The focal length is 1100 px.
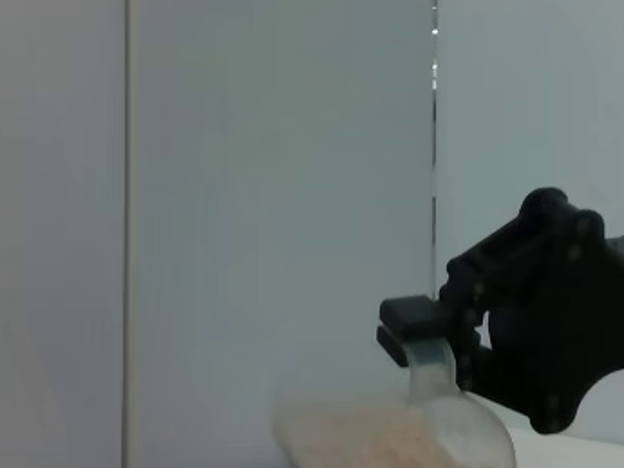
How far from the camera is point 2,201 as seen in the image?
58.9 cm

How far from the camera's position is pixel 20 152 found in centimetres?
59.7

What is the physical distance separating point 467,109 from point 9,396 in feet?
1.689

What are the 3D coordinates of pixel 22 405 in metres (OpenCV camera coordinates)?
(-0.159, 0.094, 0.608)

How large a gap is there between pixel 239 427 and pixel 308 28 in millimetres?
296

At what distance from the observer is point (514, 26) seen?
36.95 inches

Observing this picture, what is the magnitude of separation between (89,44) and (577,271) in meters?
0.360

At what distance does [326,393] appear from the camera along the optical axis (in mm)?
854

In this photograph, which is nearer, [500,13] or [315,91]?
[315,91]

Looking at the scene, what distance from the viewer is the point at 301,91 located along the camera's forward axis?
81.4 cm

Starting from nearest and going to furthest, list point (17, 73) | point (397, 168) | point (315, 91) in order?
point (17, 73), point (315, 91), point (397, 168)

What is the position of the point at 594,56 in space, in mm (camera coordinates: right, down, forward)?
(229, -145, 899)

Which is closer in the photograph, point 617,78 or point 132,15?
point 132,15

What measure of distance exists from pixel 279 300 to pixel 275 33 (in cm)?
19.3

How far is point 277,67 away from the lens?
2.582 feet

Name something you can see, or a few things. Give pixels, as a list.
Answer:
- tilted grain cup (467, 423)

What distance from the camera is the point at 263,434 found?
2.584 feet

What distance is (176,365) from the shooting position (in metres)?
0.710
